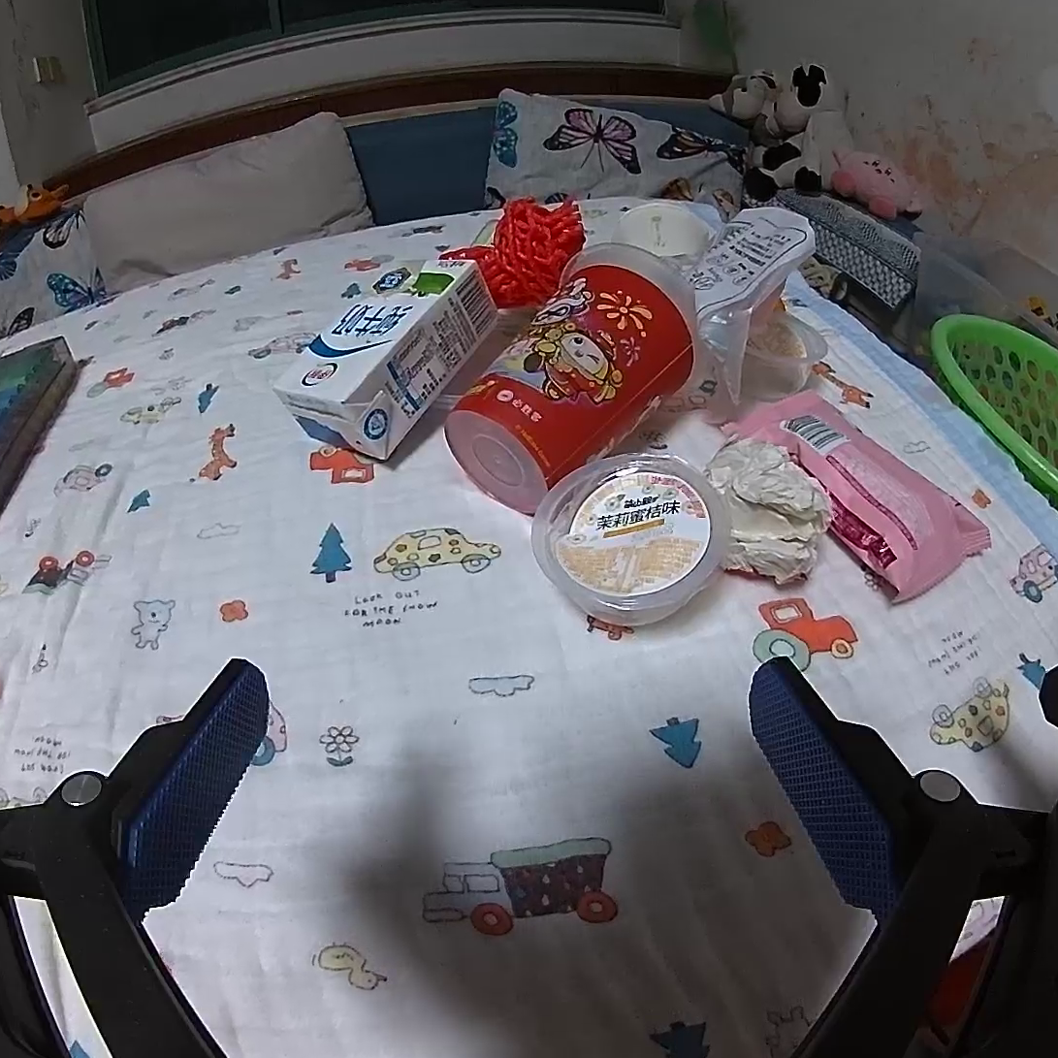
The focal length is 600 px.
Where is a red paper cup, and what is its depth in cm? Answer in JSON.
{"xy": [574, 380], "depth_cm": 23.3}
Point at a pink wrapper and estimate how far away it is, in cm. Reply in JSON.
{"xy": [875, 489], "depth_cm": 22.1}
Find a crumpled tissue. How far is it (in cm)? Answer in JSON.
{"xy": [768, 508], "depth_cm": 19.9}
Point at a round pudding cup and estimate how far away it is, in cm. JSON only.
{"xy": [632, 537], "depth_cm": 20.7}
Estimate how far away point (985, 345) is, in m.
0.385
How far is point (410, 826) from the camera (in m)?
0.164
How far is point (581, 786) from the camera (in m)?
0.171
